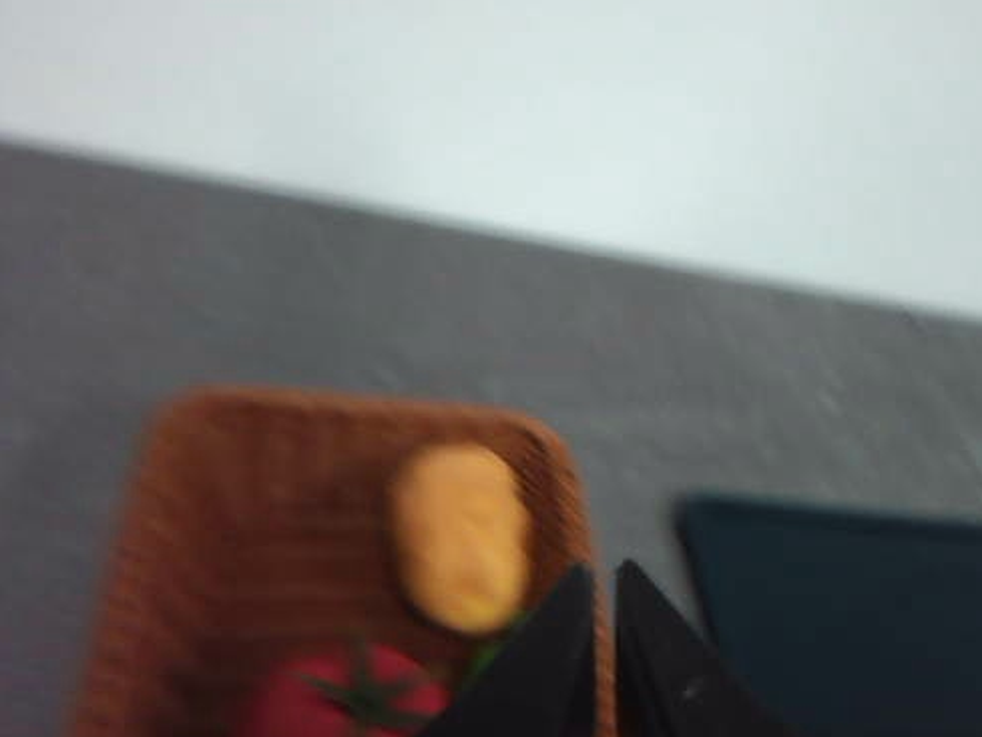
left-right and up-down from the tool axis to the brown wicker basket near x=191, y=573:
Left: 17.7cm; down: 14.6cm
